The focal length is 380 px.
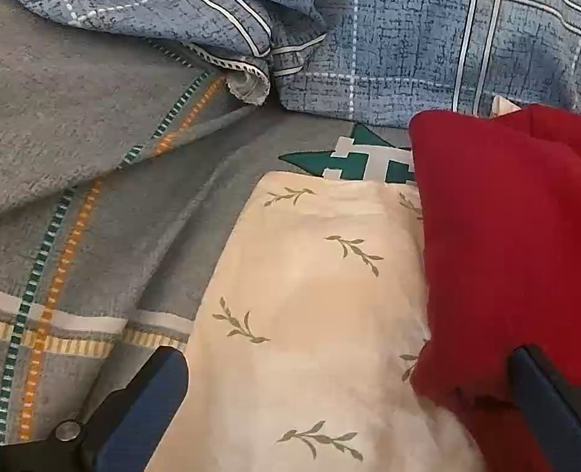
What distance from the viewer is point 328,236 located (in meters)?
0.163

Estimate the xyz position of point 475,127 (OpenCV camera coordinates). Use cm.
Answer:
(8.9, -5.4, 16.5)

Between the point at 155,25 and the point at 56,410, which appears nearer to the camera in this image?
the point at 56,410

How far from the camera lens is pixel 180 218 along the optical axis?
173 mm

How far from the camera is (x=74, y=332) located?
125mm

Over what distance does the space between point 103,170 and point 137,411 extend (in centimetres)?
9.9

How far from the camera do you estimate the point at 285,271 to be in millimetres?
155

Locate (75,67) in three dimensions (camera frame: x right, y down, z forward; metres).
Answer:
(-0.101, -0.076, 0.142)

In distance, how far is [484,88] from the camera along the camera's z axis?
0.206 meters

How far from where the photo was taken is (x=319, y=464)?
0.105 m

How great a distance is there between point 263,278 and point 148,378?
7.3 cm

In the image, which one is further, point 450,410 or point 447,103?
point 447,103

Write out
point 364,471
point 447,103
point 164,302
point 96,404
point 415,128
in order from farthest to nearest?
point 447,103 → point 415,128 → point 164,302 → point 96,404 → point 364,471

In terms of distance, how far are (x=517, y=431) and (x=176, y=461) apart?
0.368 ft

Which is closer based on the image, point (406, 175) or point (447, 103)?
point (406, 175)

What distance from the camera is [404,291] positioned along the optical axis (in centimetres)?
14.0

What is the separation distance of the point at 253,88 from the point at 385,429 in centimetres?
18.8

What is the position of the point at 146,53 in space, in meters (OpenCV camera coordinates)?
(-0.077, -0.092, 0.170)

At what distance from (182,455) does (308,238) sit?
102 mm

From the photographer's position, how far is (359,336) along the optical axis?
132mm

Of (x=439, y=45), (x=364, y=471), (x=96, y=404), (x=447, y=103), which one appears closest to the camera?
(x=364, y=471)

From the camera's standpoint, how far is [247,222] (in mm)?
178

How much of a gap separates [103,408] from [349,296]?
0.317ft
